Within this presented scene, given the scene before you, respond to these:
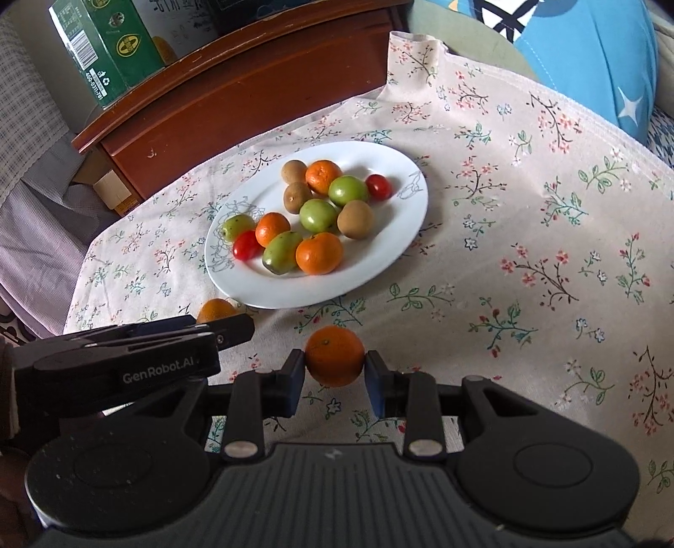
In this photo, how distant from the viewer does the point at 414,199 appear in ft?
0.779

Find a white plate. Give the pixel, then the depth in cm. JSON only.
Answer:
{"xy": [303, 295], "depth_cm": 21.4}

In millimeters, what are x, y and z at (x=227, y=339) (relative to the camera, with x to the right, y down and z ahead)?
(-62, 33, 175)

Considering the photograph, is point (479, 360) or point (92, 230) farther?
point (92, 230)

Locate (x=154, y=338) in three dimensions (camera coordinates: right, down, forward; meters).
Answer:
(-0.085, 0.026, 0.131)

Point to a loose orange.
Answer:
[216, 311]

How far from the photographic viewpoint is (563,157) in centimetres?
17.6

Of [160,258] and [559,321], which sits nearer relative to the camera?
[559,321]

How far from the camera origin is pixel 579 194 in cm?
18.1

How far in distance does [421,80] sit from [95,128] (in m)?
0.434

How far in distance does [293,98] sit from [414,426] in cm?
41.5

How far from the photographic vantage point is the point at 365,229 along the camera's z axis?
0.751 ft

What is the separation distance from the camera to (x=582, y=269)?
0.556ft

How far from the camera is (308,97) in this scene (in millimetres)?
368

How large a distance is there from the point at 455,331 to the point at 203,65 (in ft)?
1.259

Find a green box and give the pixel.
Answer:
(105,47)

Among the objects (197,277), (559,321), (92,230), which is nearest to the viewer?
(559,321)

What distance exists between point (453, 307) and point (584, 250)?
0.117m

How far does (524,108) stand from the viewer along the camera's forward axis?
7.66 inches

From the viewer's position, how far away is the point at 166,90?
0.963ft
